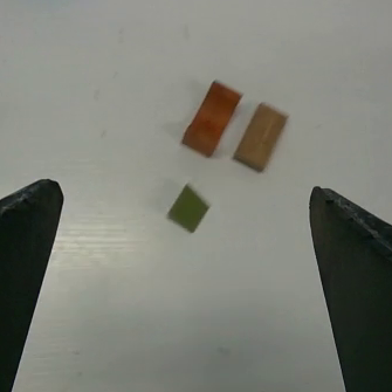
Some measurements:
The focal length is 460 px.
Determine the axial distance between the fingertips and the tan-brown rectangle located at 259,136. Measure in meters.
0.19
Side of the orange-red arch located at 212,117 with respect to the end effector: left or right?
right
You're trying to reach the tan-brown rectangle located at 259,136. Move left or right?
right
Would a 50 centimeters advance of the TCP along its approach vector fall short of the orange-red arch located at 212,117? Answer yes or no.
no
